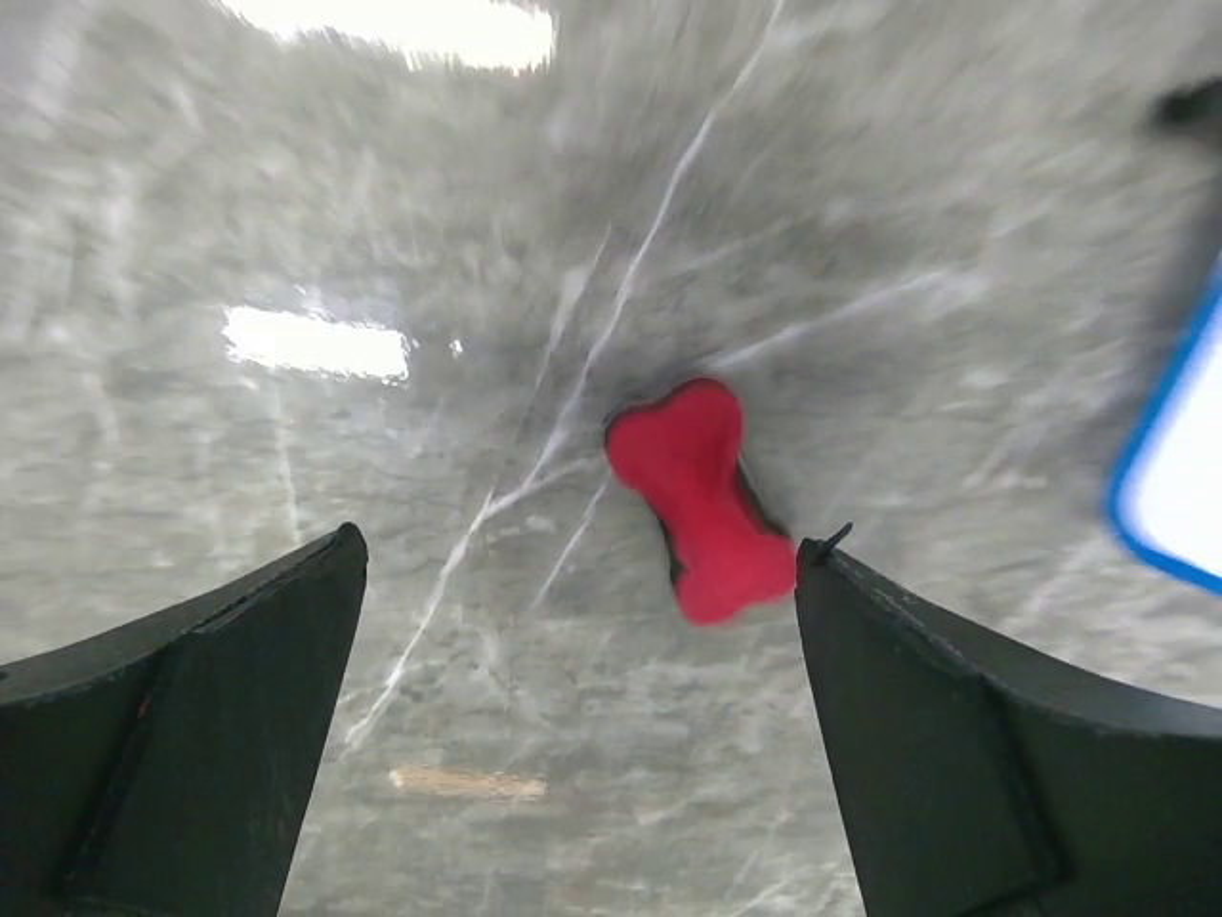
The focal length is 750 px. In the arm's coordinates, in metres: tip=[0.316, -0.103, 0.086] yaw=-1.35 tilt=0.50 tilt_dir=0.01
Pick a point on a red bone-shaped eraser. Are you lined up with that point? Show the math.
Red bone-shaped eraser: pixel (673, 447)
Spot straight below the gripper: (562, 428)
Error right in the image ≈ 0.028 m
Error up in the image ≈ 0.002 m
Image right, in the arm's axes = (cos(yaw), sin(yaw)) = (cos(-1.35), sin(-1.35)) = (0.219, -0.976)
Image up, in the arm's axes = (-sin(yaw), cos(yaw)) = (0.976, 0.219)
Move = error right × image right + error up × image up = 0.028 × (0.219, -0.976) + 0.002 × (0.976, 0.219) = (0.008, -0.027) m
Goal = tip + move = (0.316, -0.103) + (0.008, -0.027) = (0.324, -0.130) m
Length of the move = √(0.008² + (-0.027)²) = 0.028 m
Lined up (within 0.02 m)? 0.028 ≥ 0.02, so no
